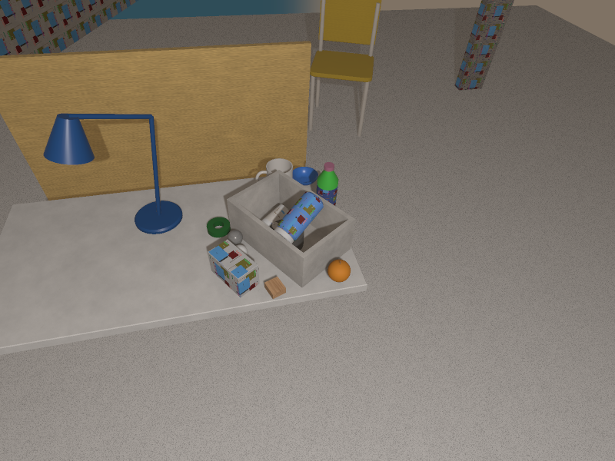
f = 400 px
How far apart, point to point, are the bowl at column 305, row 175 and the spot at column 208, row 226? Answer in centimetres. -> around 39.7 centimetres
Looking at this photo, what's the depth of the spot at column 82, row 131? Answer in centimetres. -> around 87.5 centimetres
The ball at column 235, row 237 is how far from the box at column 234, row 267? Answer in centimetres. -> around 15.0 centimetres
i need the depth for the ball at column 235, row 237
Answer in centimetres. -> around 112.2 centimetres
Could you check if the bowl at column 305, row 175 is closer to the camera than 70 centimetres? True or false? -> false
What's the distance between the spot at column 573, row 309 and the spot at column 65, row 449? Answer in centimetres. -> around 233.5 centimetres
